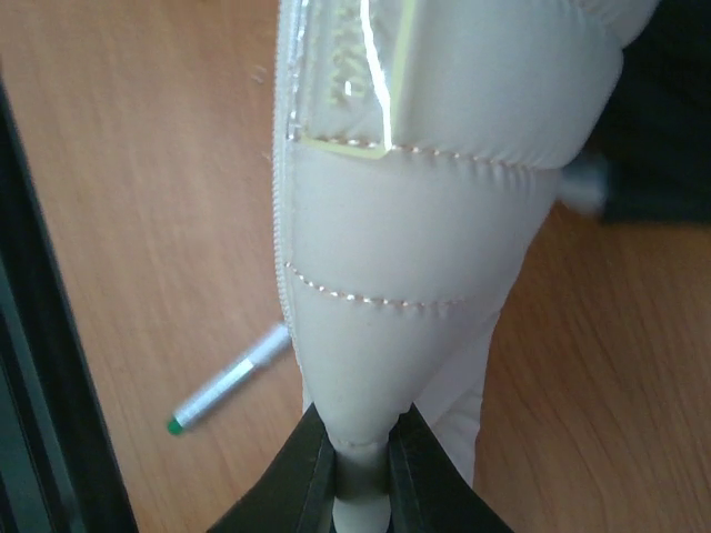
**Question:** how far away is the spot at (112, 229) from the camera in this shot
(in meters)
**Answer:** Somewhere near 0.204 meters.

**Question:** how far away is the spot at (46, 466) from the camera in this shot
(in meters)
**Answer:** Somewhere near 0.213 meters.

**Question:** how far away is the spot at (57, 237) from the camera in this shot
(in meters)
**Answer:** Somewhere near 0.209 meters.

